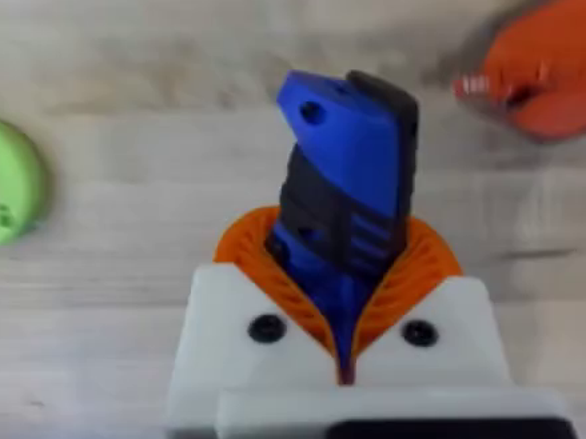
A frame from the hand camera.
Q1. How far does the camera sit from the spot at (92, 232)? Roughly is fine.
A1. 0.36 m.

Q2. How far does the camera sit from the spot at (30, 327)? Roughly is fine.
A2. 0.38 m.

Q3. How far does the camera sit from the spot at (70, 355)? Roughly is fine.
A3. 0.38 m.

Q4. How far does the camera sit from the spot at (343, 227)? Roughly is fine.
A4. 0.15 m.

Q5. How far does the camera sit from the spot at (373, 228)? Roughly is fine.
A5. 0.15 m.

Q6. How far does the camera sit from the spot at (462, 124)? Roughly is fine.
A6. 0.31 m.

